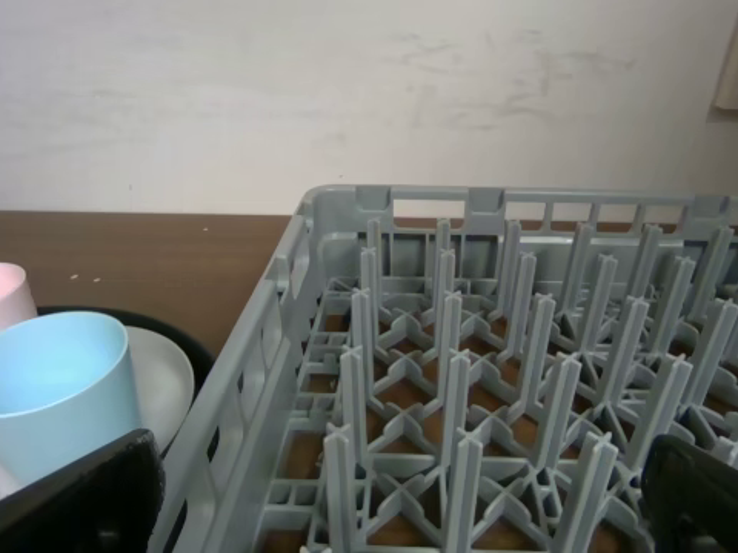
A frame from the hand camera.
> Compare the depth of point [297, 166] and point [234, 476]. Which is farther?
Point [297, 166].
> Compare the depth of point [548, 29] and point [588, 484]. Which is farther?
Point [548, 29].
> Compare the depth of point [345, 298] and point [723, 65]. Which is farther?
Point [723, 65].
